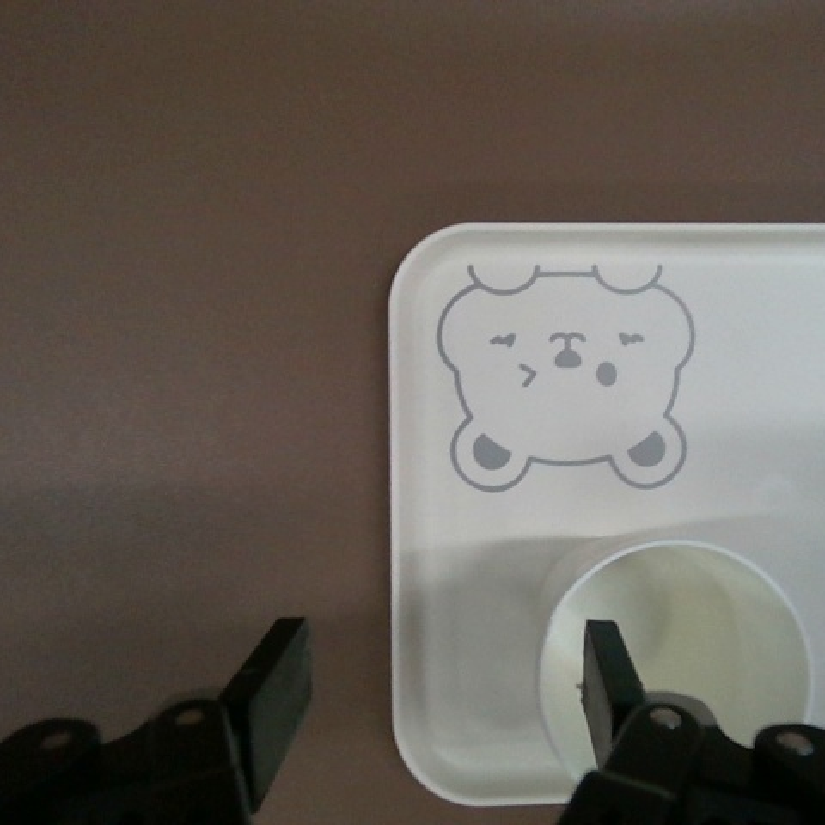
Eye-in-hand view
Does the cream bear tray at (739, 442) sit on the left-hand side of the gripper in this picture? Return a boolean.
false
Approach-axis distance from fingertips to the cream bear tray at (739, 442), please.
10.9 cm
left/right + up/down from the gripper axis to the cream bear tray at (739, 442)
11.3 cm to the right, 4.4 cm up
